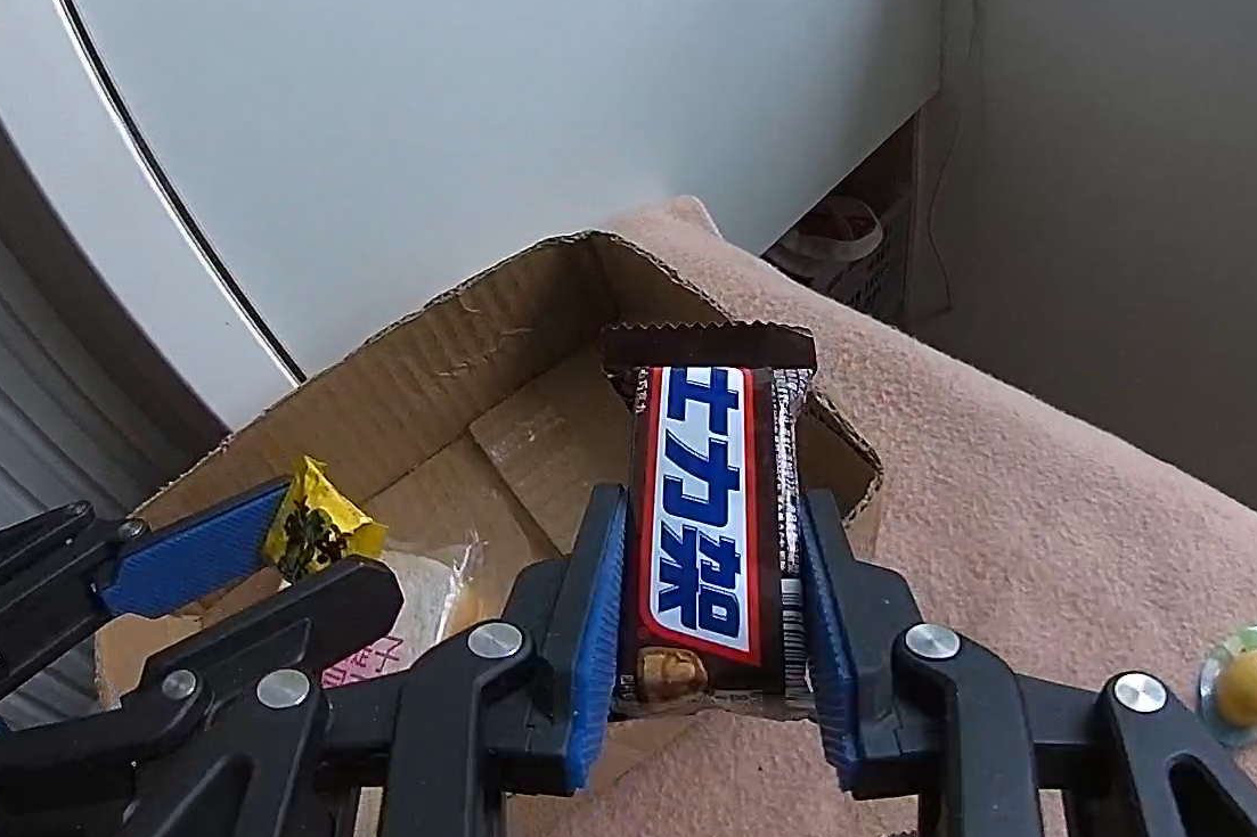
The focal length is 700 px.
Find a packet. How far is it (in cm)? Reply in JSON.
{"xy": [713, 615], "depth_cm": 9.6}
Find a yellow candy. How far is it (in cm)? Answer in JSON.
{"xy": [1253, 687], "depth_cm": 15.0}
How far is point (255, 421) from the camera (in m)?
0.23
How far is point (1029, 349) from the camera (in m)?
0.79
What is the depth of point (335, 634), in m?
0.11
